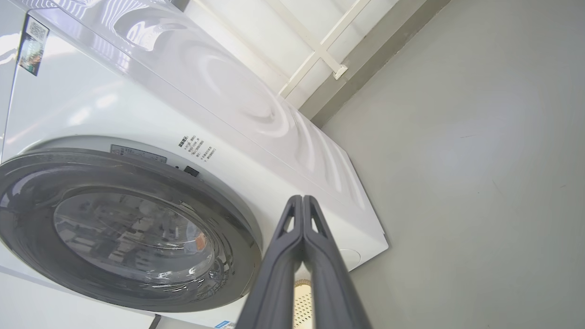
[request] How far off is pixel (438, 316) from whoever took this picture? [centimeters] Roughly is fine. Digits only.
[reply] 37
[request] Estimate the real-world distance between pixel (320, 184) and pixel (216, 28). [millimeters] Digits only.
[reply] 885
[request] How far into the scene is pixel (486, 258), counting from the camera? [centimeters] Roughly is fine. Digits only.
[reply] 36
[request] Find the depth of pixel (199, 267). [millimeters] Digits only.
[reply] 521
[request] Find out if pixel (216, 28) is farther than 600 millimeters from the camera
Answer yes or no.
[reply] Yes
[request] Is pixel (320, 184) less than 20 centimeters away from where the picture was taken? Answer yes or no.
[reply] No
